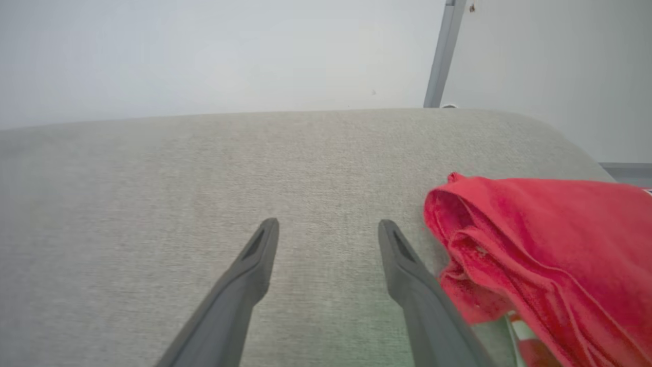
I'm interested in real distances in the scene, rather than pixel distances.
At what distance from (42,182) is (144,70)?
0.32 metres

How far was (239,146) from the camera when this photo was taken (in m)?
0.27

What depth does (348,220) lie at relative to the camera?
0.646 ft

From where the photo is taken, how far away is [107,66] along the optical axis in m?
0.46

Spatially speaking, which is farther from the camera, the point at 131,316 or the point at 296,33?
the point at 296,33

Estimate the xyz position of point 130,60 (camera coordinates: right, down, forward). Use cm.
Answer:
(-36.0, -22.7, 45.1)

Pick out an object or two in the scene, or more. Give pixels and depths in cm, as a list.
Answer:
- garment [541, 244]: 13.4 cm

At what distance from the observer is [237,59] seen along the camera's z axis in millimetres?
458

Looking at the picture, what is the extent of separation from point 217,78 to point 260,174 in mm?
343

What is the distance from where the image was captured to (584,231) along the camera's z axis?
13.7 cm

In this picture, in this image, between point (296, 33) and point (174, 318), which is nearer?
point (174, 318)

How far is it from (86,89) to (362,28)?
55.2cm

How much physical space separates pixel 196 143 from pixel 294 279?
0.20 metres

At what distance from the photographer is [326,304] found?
0.15 metres

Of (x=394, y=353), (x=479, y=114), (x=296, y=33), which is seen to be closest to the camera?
(x=394, y=353)

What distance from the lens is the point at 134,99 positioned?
0.50 meters

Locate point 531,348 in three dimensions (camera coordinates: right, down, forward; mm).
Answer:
(102, 82, 122)

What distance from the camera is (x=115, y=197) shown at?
217 millimetres
